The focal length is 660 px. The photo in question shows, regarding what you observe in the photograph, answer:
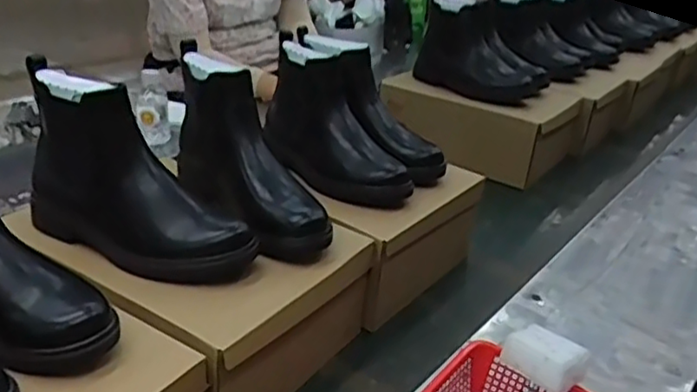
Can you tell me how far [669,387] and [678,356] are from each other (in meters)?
0.071

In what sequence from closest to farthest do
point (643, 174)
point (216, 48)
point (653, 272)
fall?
point (653, 272) < point (643, 174) < point (216, 48)

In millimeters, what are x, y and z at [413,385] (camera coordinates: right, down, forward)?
(72, 212, 737)

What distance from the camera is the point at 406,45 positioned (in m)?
2.026

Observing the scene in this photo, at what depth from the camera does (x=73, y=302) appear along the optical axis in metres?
0.537

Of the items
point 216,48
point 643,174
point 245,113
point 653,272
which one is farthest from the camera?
point 216,48

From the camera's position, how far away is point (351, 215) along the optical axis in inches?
32.59

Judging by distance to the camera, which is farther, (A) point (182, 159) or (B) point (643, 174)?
(B) point (643, 174)

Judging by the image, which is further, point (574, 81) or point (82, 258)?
point (574, 81)

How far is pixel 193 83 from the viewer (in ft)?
2.469

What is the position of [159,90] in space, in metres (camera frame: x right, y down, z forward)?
(-0.341, -0.189, 1.184)

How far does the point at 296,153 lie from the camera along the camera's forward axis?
2.894ft

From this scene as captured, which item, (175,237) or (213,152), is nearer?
(175,237)

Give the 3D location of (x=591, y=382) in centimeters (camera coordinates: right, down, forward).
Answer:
(27.6, 21.2, 74.8)

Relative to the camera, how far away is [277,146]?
2.975 feet

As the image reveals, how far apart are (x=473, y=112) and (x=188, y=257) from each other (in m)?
0.757

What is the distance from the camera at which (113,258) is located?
657 millimetres

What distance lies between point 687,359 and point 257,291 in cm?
52.7

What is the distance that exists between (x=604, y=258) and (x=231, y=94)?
2.071 feet

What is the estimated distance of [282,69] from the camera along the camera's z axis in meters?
0.880

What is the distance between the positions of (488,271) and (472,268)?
3.5cm

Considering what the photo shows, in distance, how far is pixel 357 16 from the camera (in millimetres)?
2036

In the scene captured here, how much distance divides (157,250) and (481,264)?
50.4cm
